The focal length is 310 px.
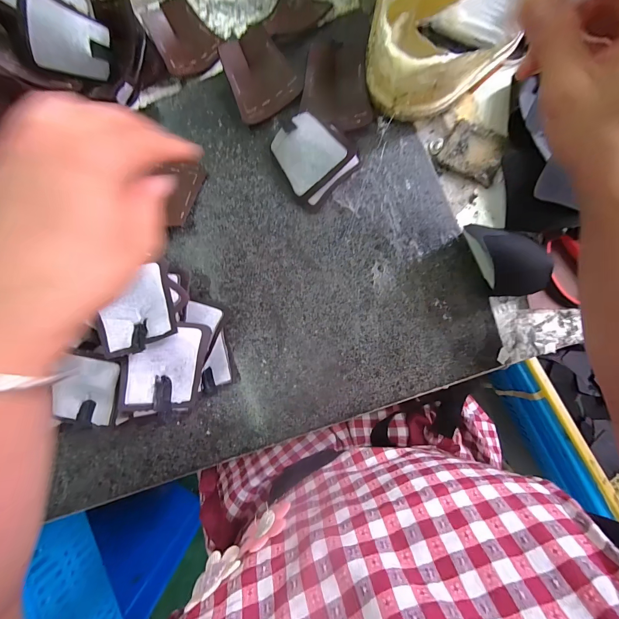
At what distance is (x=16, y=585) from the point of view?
0.192 meters

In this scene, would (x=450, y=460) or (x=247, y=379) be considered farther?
(x=247, y=379)

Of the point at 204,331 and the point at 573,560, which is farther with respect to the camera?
the point at 204,331

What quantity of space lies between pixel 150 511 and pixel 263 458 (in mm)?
565

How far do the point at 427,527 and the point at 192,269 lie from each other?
0.982ft

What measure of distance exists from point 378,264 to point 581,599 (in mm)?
258

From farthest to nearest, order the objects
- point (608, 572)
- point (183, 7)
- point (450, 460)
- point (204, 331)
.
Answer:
1. point (183, 7)
2. point (204, 331)
3. point (450, 460)
4. point (608, 572)

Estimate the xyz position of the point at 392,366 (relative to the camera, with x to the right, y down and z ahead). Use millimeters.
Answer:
(85, 59, 319)

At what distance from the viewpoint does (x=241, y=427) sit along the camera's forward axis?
328 millimetres

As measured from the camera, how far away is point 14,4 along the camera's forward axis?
0.932 feet

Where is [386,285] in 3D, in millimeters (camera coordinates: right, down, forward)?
(79, -26, 321)

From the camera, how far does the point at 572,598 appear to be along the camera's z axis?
0.481ft

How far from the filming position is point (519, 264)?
11.46 inches

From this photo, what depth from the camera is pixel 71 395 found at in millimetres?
287

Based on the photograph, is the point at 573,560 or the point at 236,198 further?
the point at 236,198

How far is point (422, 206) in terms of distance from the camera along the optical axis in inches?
12.58

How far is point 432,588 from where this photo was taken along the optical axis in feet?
0.516

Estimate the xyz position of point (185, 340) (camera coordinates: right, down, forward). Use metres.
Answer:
(-0.117, 0.030, 0.293)

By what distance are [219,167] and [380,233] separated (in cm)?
18.7

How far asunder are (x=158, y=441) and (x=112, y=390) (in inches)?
3.42

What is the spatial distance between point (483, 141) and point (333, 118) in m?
0.162

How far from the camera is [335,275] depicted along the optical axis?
12.75 inches

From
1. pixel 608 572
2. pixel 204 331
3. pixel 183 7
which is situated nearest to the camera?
pixel 608 572
